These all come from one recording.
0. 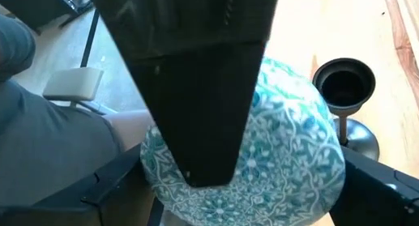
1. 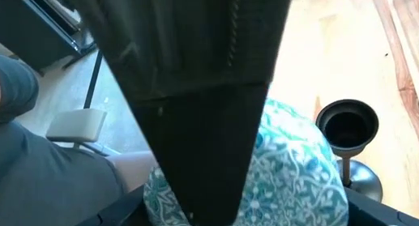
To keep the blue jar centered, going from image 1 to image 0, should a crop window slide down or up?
up
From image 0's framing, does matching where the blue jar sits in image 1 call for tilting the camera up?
yes
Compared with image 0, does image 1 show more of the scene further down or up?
up
